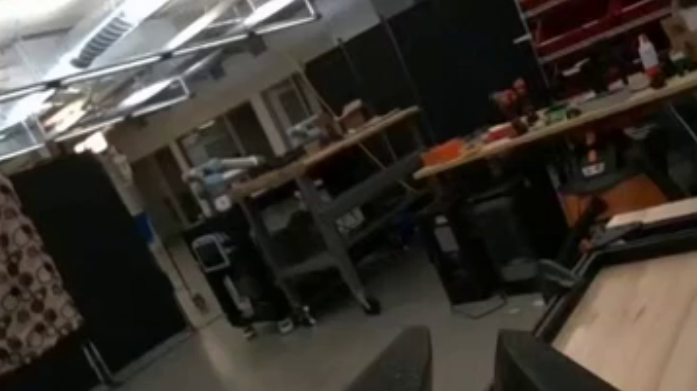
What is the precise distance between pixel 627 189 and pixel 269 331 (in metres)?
2.864

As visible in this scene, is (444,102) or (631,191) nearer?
(631,191)

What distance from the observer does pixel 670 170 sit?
2984 millimetres

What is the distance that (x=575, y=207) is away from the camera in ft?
9.826

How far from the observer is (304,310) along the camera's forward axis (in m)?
4.416

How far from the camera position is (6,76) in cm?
573.2

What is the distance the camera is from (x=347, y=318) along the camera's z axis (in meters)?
4.121

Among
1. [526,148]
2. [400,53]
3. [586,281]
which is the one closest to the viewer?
[586,281]

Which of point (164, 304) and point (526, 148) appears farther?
point (164, 304)

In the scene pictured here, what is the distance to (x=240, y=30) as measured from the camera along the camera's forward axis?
19.258 ft

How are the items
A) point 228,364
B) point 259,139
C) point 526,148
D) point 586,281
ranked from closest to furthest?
1. point 586,281
2. point 526,148
3. point 228,364
4. point 259,139

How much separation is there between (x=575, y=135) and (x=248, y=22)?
143.08 inches

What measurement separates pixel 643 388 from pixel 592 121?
8.609ft

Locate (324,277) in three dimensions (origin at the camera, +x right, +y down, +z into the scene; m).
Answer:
(-0.167, 0.602, 4.614)

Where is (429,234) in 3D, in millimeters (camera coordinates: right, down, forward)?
(458, 221, 3507)

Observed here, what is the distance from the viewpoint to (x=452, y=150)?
11.710 ft

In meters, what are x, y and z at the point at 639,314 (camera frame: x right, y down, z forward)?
(0.294, 0.120, 0.603)

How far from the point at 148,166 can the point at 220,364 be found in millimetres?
2218

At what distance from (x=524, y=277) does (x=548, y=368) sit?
10.533ft

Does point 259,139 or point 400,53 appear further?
point 259,139

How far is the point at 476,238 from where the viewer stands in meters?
3.313

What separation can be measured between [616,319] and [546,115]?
281.3 centimetres

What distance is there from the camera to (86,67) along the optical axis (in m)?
5.880
